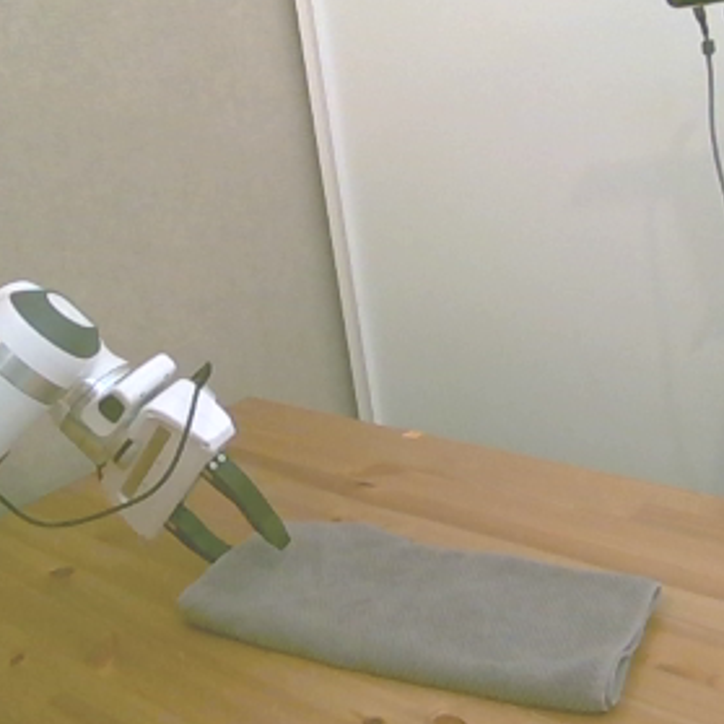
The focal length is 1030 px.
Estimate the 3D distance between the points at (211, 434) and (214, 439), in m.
0.005
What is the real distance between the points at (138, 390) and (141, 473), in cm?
11.1
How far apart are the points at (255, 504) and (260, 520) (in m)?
0.015
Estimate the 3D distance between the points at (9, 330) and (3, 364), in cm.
2.8
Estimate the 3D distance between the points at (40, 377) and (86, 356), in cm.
4.5
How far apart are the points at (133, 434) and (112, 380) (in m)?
0.056
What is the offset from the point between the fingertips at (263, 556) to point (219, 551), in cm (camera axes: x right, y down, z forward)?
-4.5, 0.2, 2.7
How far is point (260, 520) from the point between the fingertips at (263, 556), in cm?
5.7
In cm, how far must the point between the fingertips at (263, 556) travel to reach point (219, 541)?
5.8
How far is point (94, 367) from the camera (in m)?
0.929
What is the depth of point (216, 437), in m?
0.885
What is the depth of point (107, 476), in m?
0.986
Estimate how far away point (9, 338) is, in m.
0.837
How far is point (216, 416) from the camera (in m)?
0.894
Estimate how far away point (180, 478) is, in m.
0.925
